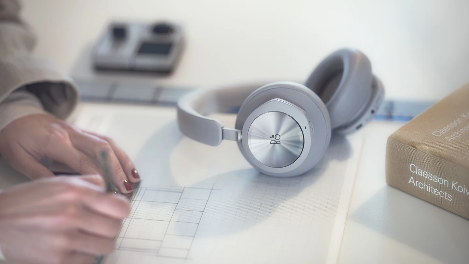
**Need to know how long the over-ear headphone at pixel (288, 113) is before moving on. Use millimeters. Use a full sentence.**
Measured along its longest side, the over-ear headphone at pixel (288, 113) is about 199 mm.

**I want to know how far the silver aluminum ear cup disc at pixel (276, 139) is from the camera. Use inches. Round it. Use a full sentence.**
The camera is separated from the silver aluminum ear cup disc at pixel (276, 139) by 25 in.

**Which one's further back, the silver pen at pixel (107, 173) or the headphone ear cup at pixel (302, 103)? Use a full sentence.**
Of the silver pen at pixel (107, 173) and the headphone ear cup at pixel (302, 103), the one sitting further away is the headphone ear cup.

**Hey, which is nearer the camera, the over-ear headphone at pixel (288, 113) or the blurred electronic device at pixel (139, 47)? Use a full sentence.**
Between the over-ear headphone at pixel (288, 113) and the blurred electronic device at pixel (139, 47), the one closer to the camera is the over-ear headphone.

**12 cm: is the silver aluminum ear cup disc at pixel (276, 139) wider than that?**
No

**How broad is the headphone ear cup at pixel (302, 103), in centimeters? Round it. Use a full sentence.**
The true width of the headphone ear cup at pixel (302, 103) is 9 cm.

